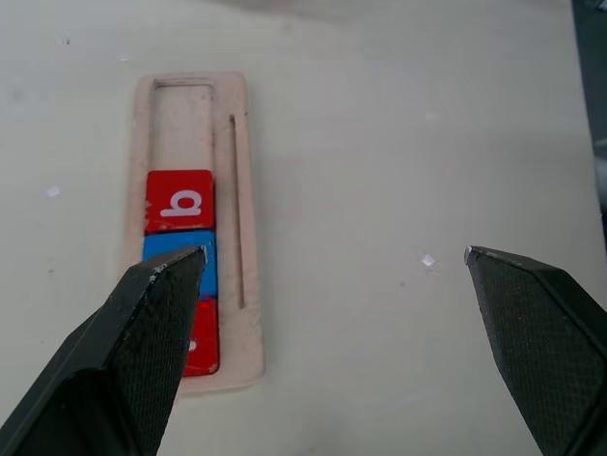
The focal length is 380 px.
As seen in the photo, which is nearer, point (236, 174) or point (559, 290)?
point (559, 290)

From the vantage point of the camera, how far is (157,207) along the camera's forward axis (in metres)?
0.173

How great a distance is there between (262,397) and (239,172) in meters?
0.104

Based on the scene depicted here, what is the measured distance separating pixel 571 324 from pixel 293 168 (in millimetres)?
151

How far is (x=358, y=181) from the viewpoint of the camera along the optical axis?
0.654ft

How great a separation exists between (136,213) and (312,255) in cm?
8.7

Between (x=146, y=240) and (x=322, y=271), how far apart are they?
0.263ft

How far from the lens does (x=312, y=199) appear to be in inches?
7.57

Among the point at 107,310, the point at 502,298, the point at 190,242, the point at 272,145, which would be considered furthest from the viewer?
the point at 272,145

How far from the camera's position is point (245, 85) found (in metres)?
0.216

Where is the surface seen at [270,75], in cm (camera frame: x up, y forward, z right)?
(8.9, 22.3, -1.9)

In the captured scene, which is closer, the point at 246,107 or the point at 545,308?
the point at 545,308

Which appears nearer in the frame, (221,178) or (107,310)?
(107,310)

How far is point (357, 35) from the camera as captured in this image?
9.52 inches

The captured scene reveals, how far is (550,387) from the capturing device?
0.069 metres

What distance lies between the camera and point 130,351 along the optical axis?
0.201 feet

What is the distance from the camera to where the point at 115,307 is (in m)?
0.065

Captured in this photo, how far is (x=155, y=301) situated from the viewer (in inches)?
2.78

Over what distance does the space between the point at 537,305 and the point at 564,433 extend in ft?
0.073

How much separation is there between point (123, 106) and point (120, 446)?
0.625ft

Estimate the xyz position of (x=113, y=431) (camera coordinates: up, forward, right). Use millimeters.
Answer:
(-33, 60, -31)

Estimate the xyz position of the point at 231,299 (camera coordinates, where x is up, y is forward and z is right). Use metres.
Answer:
(-0.031, 0.163, -0.031)

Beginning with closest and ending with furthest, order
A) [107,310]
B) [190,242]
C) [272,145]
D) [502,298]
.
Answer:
[107,310] → [502,298] → [190,242] → [272,145]
